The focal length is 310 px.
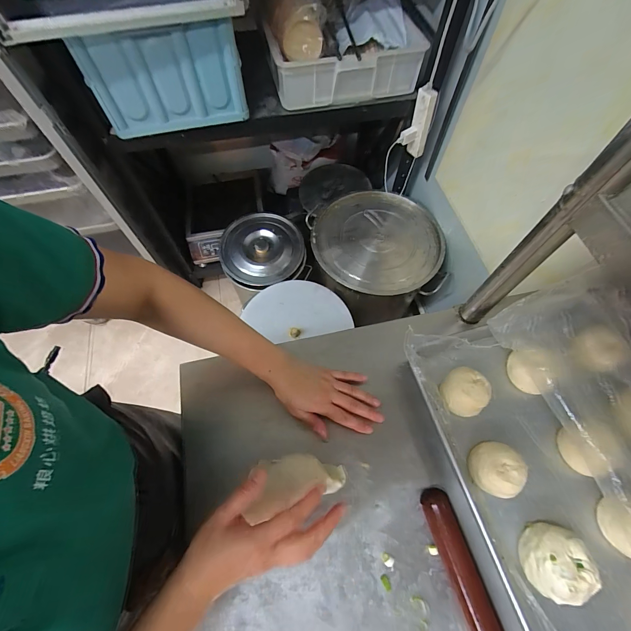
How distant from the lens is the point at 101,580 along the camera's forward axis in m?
0.237

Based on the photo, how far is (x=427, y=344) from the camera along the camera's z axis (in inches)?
19.54

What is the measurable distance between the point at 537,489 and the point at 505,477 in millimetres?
94

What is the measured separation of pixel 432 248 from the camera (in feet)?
3.712

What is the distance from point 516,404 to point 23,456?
594 mm

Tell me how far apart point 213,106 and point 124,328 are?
3.675ft

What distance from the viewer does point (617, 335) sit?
1.627 ft

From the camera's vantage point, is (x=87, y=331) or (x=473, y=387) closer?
(x=473, y=387)

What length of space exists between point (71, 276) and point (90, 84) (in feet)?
2.625

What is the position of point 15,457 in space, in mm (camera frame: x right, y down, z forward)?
(-169, 80, 176)

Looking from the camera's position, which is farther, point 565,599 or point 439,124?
point 439,124

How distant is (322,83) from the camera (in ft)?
2.776

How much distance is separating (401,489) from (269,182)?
5.070 feet

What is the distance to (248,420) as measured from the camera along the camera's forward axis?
1.674ft

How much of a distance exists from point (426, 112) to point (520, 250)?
728 millimetres

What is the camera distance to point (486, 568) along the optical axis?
412 millimetres

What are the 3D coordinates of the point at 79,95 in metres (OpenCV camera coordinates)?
(-0.591, -0.550, 0.783)

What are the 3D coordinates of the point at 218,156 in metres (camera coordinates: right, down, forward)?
(-0.525, -0.858, 1.691)

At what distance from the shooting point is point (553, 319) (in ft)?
1.682

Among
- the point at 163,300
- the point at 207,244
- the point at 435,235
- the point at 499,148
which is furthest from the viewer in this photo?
the point at 207,244

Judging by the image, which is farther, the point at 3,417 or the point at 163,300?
the point at 163,300

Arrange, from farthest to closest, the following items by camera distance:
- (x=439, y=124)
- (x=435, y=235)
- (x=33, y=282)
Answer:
(x=435, y=235)
(x=439, y=124)
(x=33, y=282)

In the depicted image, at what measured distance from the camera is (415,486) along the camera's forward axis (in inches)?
17.44
